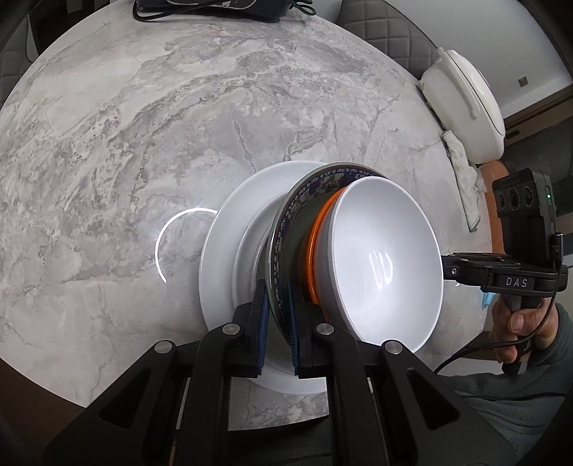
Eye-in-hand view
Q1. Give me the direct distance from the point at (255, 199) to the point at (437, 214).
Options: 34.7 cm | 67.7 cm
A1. 34.7 cm

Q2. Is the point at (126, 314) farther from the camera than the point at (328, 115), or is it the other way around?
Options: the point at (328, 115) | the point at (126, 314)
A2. the point at (328, 115)

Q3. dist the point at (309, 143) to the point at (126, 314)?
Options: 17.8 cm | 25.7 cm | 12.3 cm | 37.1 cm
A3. 25.7 cm

